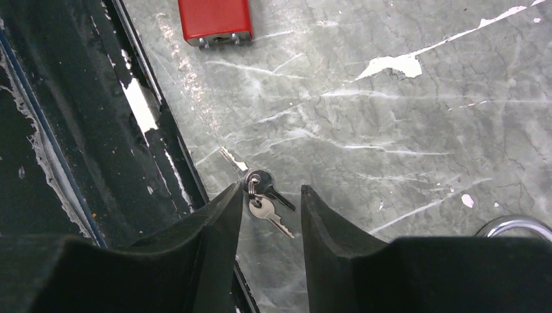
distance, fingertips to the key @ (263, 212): 19 millimetres
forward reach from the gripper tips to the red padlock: 53 millimetres
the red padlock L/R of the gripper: Left
